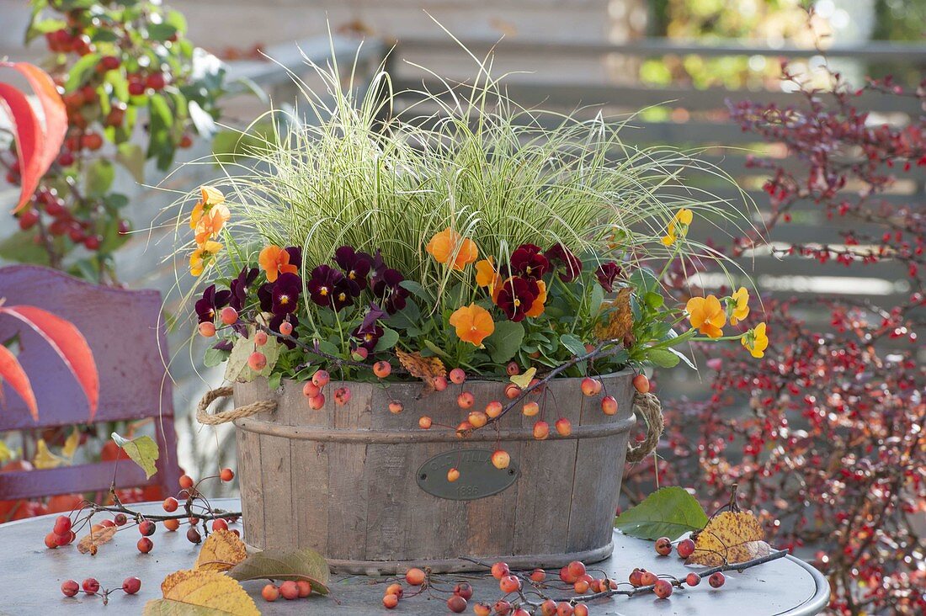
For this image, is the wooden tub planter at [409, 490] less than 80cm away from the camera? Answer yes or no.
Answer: No.
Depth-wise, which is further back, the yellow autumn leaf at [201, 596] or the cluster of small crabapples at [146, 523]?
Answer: The cluster of small crabapples.
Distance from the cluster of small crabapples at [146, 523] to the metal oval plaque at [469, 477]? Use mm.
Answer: 328mm.
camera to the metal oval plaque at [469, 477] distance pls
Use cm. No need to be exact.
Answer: 148cm.
